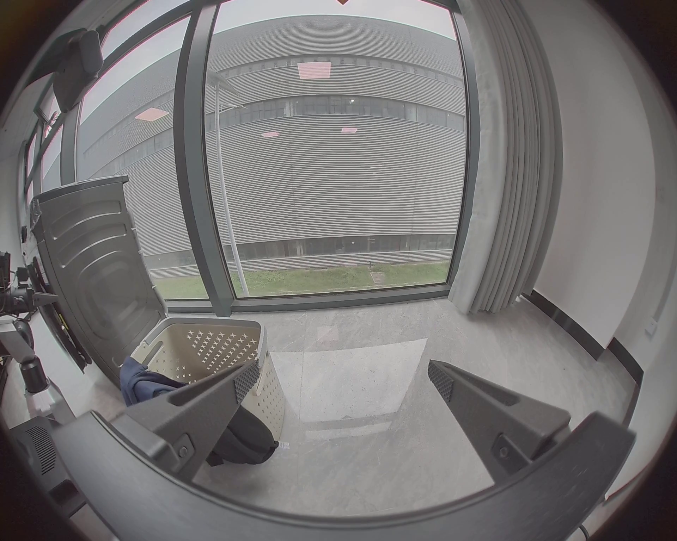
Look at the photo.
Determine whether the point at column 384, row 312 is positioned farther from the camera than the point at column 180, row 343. yes
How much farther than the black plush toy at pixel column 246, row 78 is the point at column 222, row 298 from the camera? I'd need a view that shows the black plush toy, and this one doesn't.
